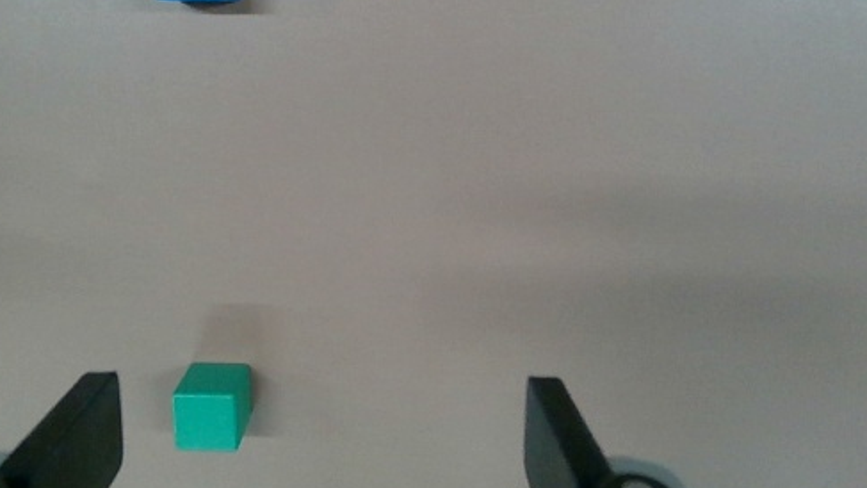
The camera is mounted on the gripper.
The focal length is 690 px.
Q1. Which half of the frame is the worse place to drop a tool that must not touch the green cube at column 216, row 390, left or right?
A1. Left.

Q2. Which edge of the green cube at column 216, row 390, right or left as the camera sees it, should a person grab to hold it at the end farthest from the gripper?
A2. Left.

